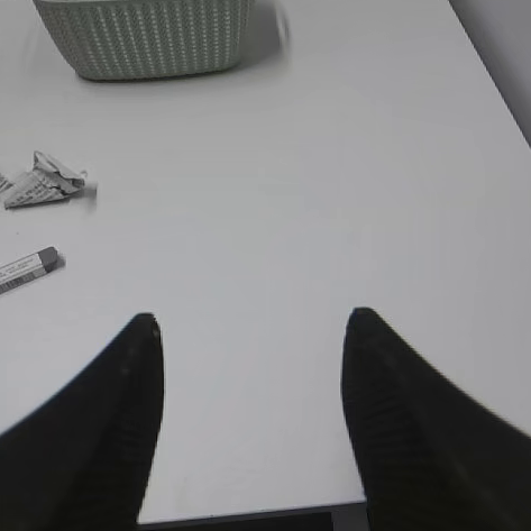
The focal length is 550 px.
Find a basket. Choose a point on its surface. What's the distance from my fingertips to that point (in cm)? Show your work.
Where the fingertips would meet: pixel (255, 355), depth ≈ 12.1 cm
Basket: pixel (115, 36), depth ≈ 49.0 cm
Forward = object depth − fingertip depth = 49.0 − 12.1 = 36.9 cm
Right of the fingertips ≈ -12.8 cm
Down from the fingertips ≈ -20.6 cm
Straight-line distance = √(forward² + right² + down²) = √(36.9² + (-12.8)² + (-20.6)²) = 44.2 cm
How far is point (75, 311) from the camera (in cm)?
38.1
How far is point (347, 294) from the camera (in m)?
0.385
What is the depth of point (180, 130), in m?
0.491
